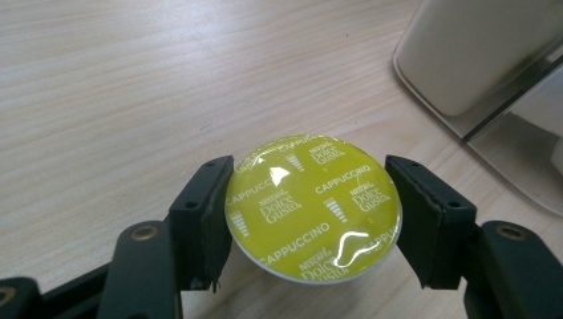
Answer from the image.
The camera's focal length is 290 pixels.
* **the yellow Dolce Gusto cappuccino capsule located at column 312, row 210 depth estimate:** 73 mm.
* **distance camera to point column 221, row 286:** 110 mm.
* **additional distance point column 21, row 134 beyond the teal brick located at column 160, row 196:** Not in view.
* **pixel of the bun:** Bun not found.
